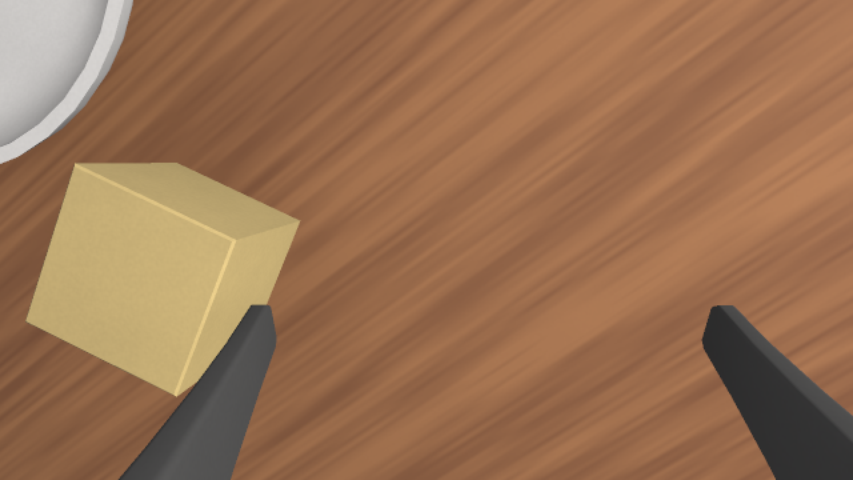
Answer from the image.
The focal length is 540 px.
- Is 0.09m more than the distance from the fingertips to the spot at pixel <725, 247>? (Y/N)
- Y
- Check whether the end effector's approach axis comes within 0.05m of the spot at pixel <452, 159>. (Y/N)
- Y
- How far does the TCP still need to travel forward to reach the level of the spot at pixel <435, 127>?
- ~0.029m
